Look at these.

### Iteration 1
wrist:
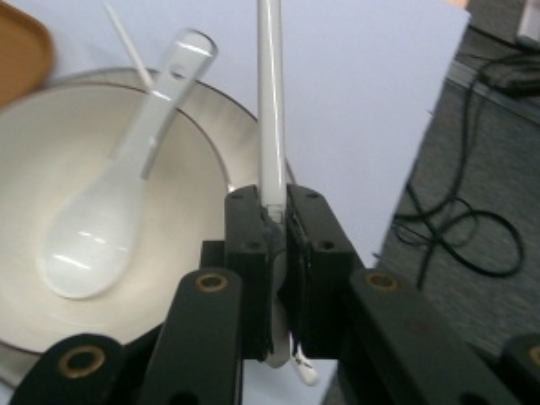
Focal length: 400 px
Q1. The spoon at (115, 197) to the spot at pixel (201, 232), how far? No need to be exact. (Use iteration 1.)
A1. About 45 mm, straight-line.


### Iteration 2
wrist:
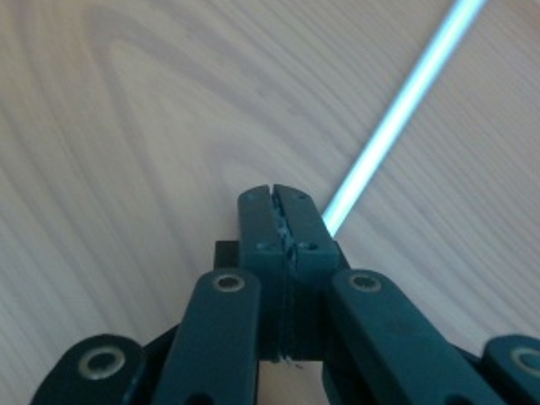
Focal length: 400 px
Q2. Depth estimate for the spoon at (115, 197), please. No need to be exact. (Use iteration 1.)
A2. That's 184 mm.


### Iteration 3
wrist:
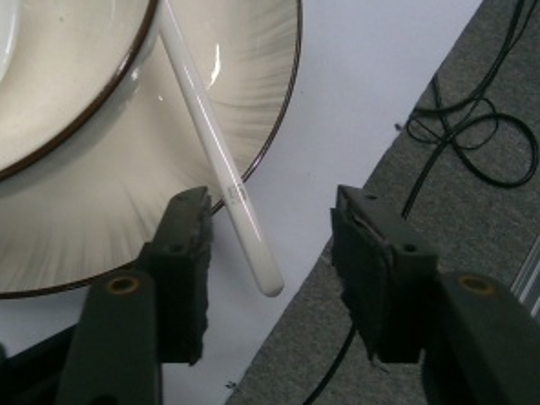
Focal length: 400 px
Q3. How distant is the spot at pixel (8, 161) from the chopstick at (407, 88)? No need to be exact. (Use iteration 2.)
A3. 126 mm or so.

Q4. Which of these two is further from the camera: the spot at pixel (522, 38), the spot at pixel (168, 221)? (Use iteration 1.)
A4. Probably the spot at pixel (522, 38).

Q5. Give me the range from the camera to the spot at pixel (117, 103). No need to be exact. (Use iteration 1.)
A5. It's roughly 179 mm from the lens.

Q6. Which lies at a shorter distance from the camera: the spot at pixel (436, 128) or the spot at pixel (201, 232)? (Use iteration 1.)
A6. the spot at pixel (201, 232)

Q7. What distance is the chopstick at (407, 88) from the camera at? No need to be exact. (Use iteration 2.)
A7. It's 125 mm away.

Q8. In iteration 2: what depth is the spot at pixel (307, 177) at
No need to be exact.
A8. Somewhere near 119 mm.

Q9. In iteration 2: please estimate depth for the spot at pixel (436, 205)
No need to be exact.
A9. It's roughly 119 mm from the lens.

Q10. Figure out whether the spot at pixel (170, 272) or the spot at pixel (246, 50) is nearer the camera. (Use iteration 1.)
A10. The spot at pixel (170, 272) is nearer the lens.

